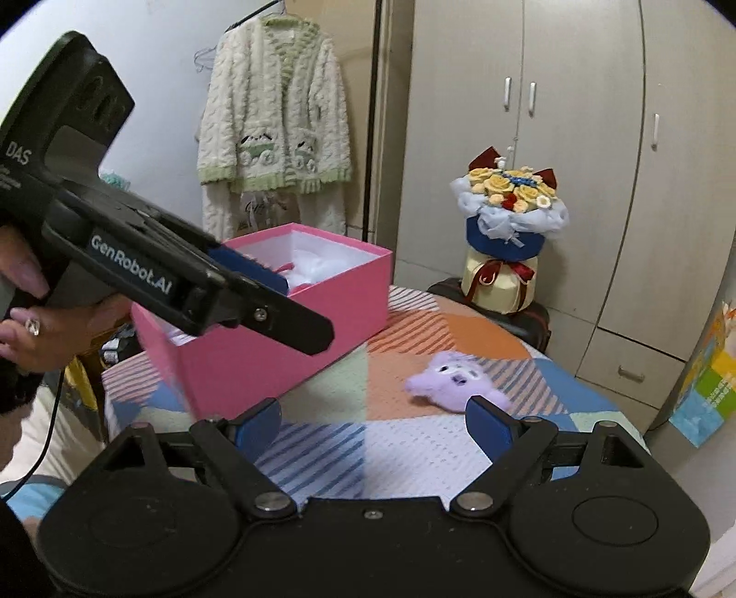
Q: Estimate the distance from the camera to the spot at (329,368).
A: 40.1cm.
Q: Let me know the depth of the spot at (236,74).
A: 78.6cm.
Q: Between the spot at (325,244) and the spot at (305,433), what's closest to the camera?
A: The spot at (305,433).
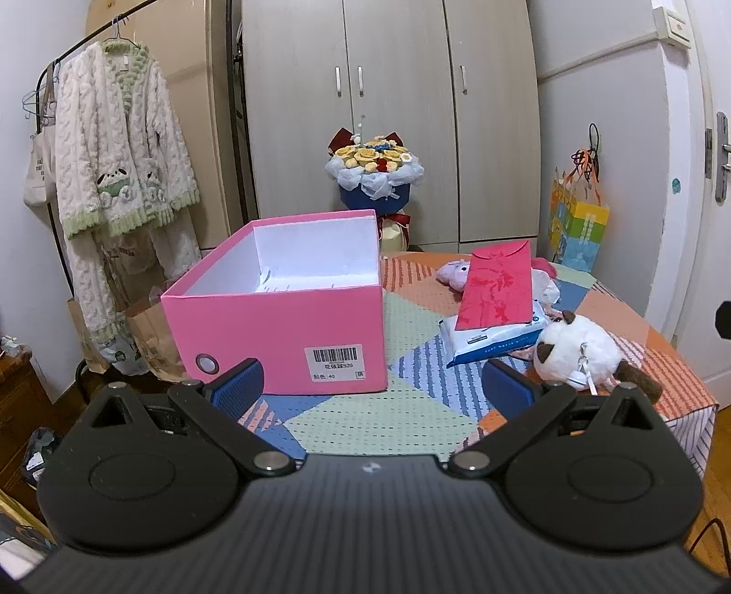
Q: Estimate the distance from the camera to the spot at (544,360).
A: 27.3cm.
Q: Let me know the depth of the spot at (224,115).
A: 115.0cm.
